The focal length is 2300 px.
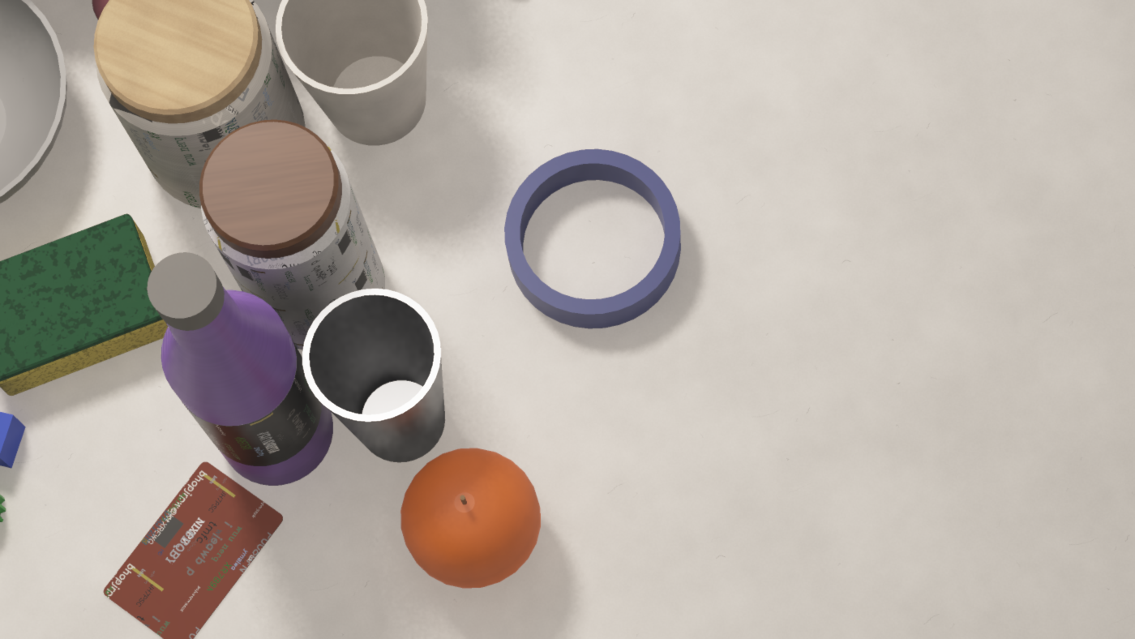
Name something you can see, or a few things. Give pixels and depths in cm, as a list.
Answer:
- bottle (238, 373): 104.6 cm
- card (193, 555): 118.5 cm

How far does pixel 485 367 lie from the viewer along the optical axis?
1209 millimetres

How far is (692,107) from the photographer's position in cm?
124.9

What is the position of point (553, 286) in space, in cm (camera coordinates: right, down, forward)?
(-0.8, -1.7, 122.1)

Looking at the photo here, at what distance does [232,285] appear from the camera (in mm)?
1232

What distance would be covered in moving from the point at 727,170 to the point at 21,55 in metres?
0.39

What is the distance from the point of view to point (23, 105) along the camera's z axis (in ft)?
4.16

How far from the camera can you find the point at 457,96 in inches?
49.56

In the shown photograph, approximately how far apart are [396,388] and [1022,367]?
1.069 feet

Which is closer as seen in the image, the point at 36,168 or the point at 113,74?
the point at 113,74

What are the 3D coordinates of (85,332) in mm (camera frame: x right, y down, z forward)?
(-250, 7, 1194)

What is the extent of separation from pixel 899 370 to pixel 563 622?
0.22m

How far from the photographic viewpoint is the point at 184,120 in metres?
1.13

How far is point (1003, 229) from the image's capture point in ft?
3.99

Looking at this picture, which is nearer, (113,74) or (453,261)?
(113,74)

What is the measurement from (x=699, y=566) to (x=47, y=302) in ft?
1.20

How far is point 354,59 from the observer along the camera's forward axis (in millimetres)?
1263

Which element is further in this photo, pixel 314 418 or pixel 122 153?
pixel 122 153
